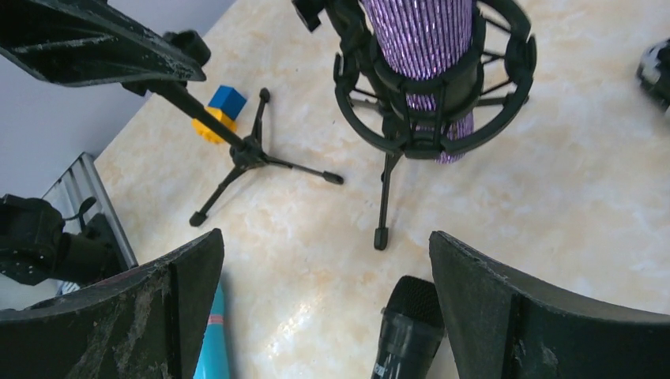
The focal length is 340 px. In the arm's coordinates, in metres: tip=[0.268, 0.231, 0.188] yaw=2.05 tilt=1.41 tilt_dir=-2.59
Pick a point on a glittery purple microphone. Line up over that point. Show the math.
Glittery purple microphone: at (422, 28)
Where the gripper would land: (404, 299)
Offset right in the picture ≈ 0.058 m
Offset up in the picture ≈ 0.072 m
Picture right, in the arm's axes = (cos(yaw), sin(yaw)) = (cos(2.05), sin(2.05)) = (-0.461, 0.887)
Picture up, in the arm's axes = (-sin(yaw), cos(yaw)) = (-0.887, -0.461)
Move = offset right · picture right + offset up · picture up = 0.058 · (-0.461, 0.887) + 0.072 · (-0.887, -0.461) = (-0.091, 0.018) m
Goal = tip + move = (0.268, 0.231) + (-0.091, 0.018) = (0.177, 0.249) m
Distance to move = √((-0.091)² + 0.018²) = 0.093 m
Lined up already (within 0.02 m)? 0.093 ≥ 0.02, so no
